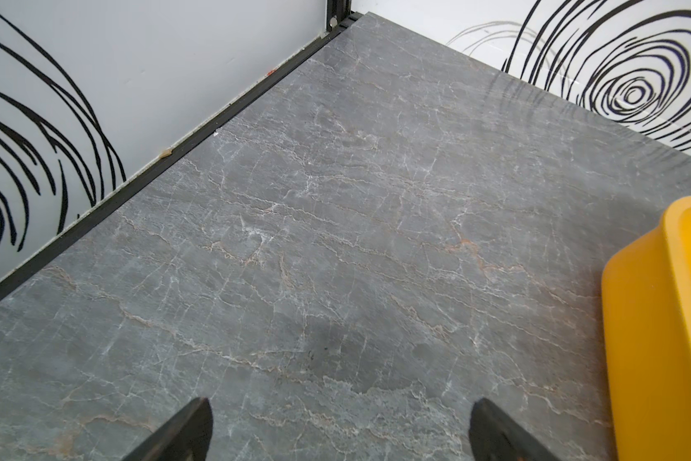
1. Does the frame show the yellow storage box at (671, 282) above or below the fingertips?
In the frame, the yellow storage box at (671, 282) is above the fingertips.
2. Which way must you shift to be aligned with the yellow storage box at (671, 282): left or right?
Right, judging by the image.
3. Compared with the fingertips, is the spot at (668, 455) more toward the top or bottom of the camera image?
The spot at (668, 455) is closer to the bottom edge than the fingertips.
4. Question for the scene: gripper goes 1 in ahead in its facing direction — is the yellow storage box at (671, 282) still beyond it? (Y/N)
Y
